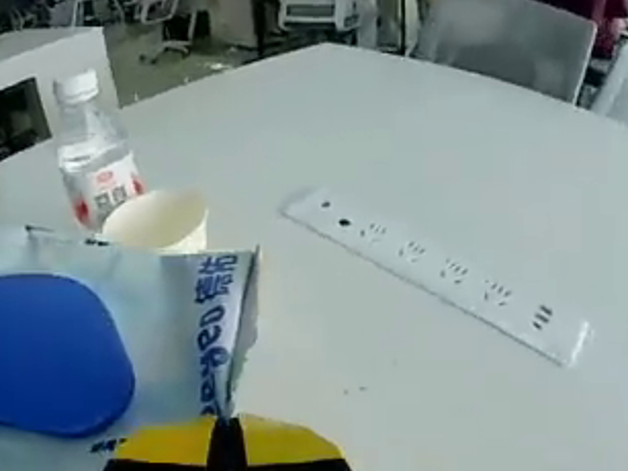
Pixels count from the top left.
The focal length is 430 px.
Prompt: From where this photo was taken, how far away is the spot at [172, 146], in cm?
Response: ~56.2 centimetres

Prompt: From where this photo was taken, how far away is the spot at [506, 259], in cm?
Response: ~37.1 centimetres

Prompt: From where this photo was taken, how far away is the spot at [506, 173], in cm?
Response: ~49.4 centimetres

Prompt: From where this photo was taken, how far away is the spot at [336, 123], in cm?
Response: ~60.7 centimetres

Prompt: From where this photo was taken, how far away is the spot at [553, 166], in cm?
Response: ~51.1 centimetres

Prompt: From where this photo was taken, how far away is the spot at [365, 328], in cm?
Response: ~31.2 centimetres

